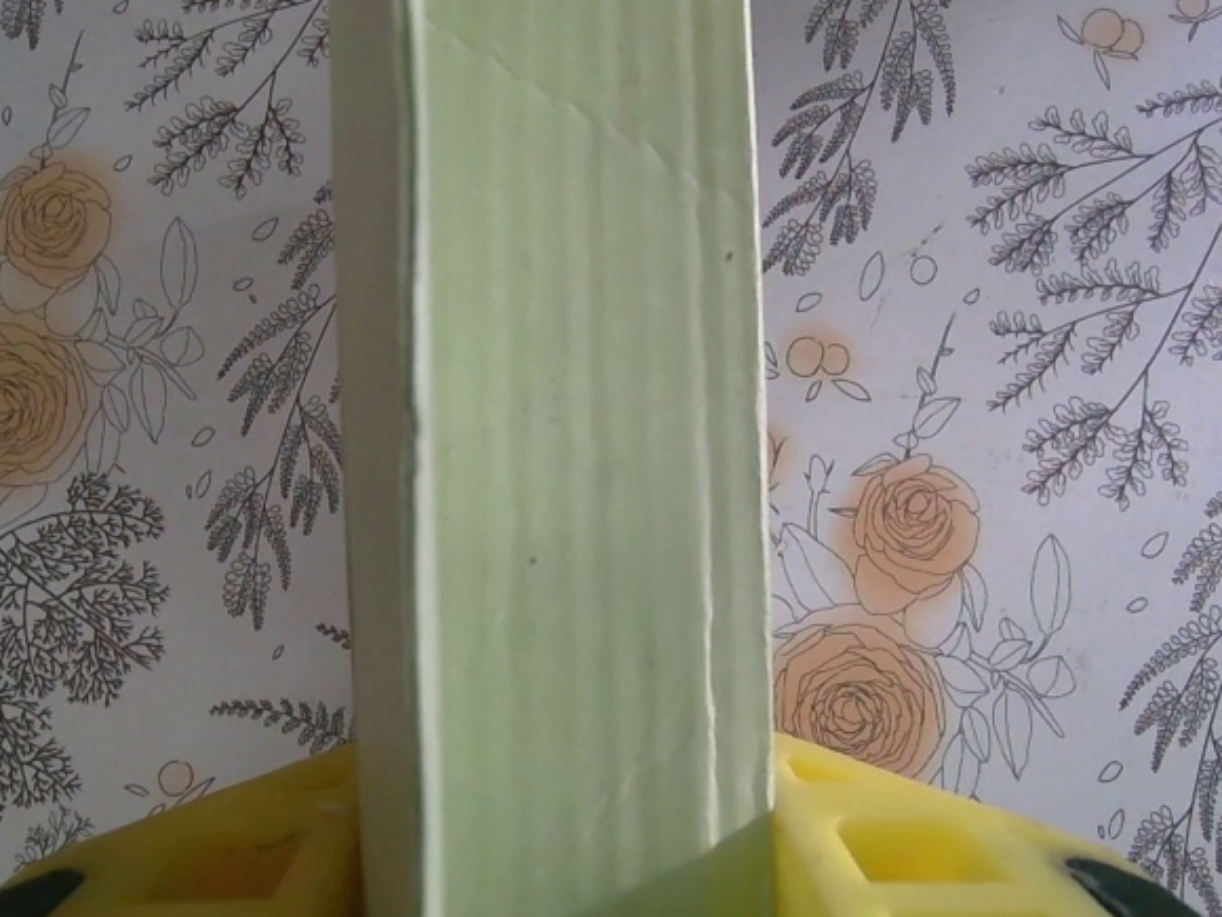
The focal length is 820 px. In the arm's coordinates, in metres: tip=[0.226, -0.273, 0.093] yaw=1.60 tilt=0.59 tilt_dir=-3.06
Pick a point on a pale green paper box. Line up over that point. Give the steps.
Pale green paper box: at (548, 388)
Where the gripper would land: (570, 776)
Gap right in the image ≈ -0.001 m
Gap up in the image ≈ 0.038 m
Image right, in the arm's axes = (cos(yaw), sin(yaw)) = (cos(1.60), sin(1.60)) = (-0.029, 1.000)
Image up, in the arm's axes = (-sin(yaw), cos(yaw)) = (-1.000, -0.029)
Move = gap right × image right + gap up × image up = -0.001 × (-0.029, 1.000) + 0.038 × (-1.000, -0.029) = (-0.038, -0.002) m
Goal = tip + move = (0.226, -0.273) + (-0.038, -0.002) = (0.188, -0.275) m
Length of the move = √((-0.038)² + (-0.002)²) = 0.038 m
Lined up already (within 0.02 m)? 0.038 ≥ 0.02, so no
